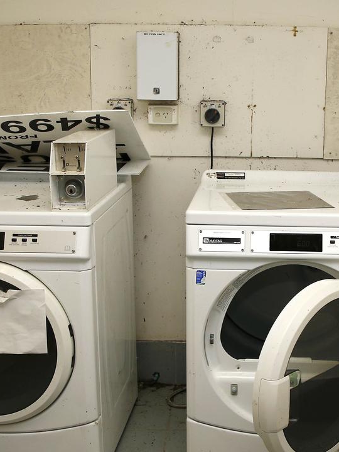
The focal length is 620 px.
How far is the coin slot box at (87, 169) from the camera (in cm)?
210.9
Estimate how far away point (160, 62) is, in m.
2.72
